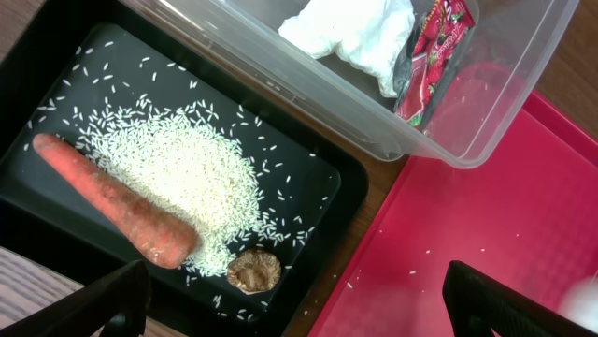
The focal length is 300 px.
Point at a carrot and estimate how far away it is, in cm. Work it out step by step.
Position in the image: (163, 237)
Endpoints: (44, 159), (187, 255)
Size in pixels = √((187 − 44)² + (255 − 159)²) = 172 px
Actual size ≈ 13.0 cm
Distance from the camera = focal length × actual size ÷ size in pixels = 300 × 13.0 ÷ 172 = 22.7 cm
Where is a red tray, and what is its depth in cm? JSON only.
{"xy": [503, 216], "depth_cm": 32.3}
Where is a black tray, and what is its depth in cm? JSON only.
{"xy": [54, 229], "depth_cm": 24.0}
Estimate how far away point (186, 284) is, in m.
0.26
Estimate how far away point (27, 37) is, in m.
0.20
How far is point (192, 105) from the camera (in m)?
0.26
